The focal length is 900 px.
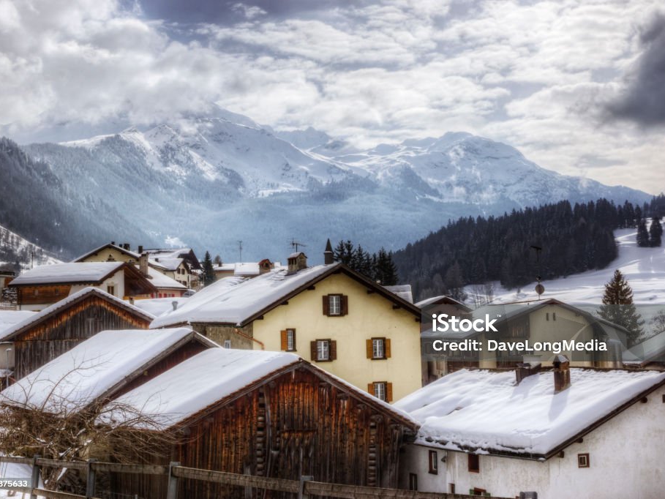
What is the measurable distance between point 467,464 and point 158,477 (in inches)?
474

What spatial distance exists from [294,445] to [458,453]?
7429 millimetres

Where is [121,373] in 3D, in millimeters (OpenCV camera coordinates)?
(-7155, 4213, 30739)

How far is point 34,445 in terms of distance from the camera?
20653 millimetres

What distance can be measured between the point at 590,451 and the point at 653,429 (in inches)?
118

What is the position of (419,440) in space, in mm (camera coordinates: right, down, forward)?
(3346, 7352, 34571)

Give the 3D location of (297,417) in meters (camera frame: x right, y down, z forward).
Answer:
(-1.12, 5.38, 28.90)

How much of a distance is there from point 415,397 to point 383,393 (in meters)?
6.98

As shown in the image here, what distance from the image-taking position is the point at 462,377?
42.3m

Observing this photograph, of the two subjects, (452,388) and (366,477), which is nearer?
(366,477)

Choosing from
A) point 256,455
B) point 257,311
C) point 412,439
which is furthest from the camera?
point 257,311

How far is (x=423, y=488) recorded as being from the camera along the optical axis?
3451 cm

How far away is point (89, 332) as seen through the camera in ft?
185

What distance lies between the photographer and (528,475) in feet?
99.0

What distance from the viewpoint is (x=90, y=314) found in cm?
5640

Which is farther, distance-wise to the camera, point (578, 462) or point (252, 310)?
point (252, 310)

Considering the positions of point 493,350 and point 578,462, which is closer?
point 578,462

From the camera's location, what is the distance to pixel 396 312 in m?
49.6

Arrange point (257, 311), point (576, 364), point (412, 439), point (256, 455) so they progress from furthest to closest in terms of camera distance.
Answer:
point (576, 364), point (257, 311), point (412, 439), point (256, 455)

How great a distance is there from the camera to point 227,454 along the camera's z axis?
27451 millimetres

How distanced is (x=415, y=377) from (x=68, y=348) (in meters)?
21.7

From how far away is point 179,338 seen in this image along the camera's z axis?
32.3 meters

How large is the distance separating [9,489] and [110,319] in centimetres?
3917
